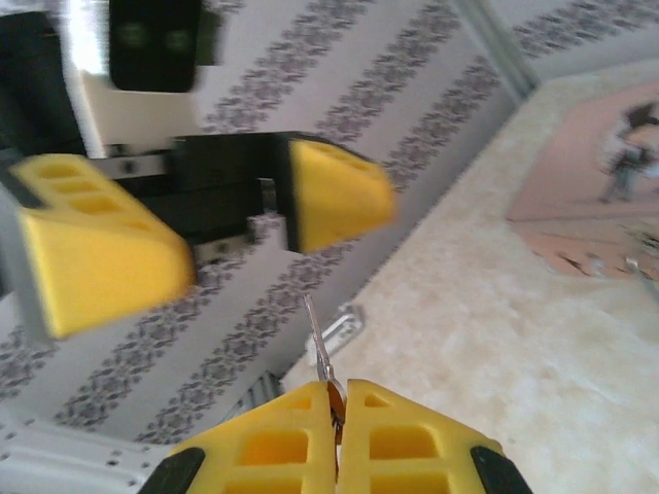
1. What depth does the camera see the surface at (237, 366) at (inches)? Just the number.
29.2
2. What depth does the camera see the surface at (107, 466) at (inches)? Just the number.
14.5
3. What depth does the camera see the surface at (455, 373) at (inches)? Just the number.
17.3
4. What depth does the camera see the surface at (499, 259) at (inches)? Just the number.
19.8
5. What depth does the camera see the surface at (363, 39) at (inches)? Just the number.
26.5
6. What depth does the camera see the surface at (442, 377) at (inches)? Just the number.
17.7
